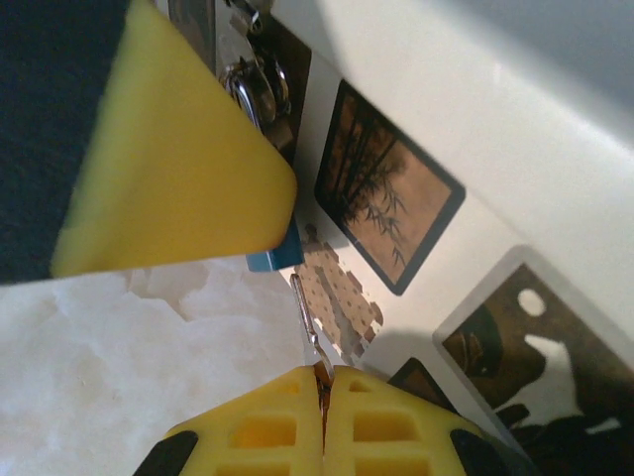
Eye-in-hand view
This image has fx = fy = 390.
From the lens, the spot at pixel [631, 187] is about 0.030 m away.
The estimated depth of the spot at pixel [227, 365] from the camera is 0.160 m.
Out of the spot at pixel [277, 428] and the spot at pixel [536, 349], the one further from the camera is the spot at pixel [277, 428].
The depth at the spot at pixel [154, 353] is 0.165 m.
Ranking the spot at pixel [99, 333] and the spot at pixel [354, 253] by depth, the farther comes out as the spot at pixel [99, 333].
